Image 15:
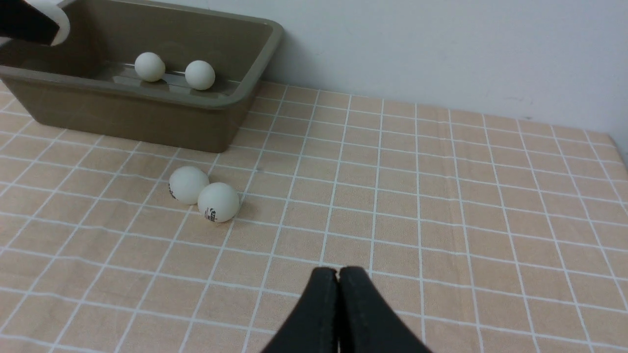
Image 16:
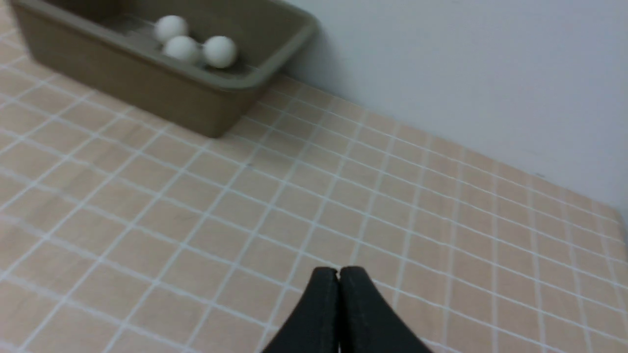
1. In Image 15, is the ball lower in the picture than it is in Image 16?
yes
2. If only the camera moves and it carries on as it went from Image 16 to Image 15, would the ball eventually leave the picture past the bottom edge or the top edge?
the bottom edge
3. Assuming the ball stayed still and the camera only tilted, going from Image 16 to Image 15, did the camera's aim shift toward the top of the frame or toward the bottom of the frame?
toward the top of the frame
